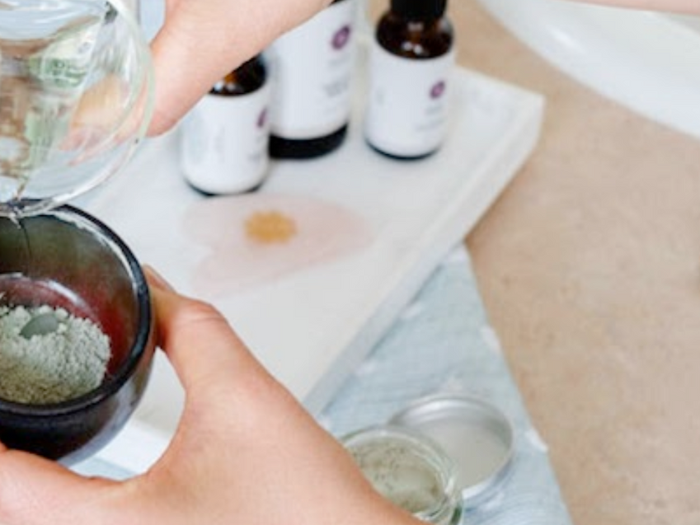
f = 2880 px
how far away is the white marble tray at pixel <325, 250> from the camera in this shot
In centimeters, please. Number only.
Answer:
113.0
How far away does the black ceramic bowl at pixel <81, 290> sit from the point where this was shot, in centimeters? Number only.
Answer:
94.2
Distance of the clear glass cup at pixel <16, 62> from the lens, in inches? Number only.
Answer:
36.7
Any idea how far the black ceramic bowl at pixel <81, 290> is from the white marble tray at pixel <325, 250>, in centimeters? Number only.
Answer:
21.1
